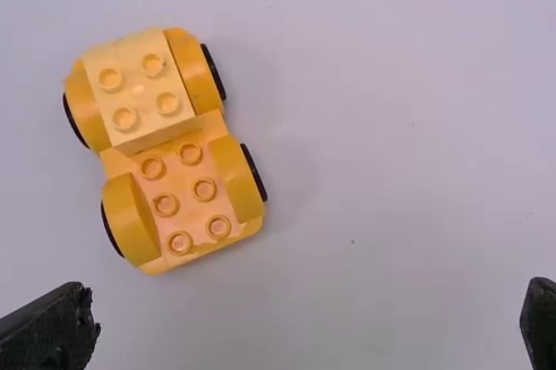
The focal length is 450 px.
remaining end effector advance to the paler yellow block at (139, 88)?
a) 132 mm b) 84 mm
b) 84 mm
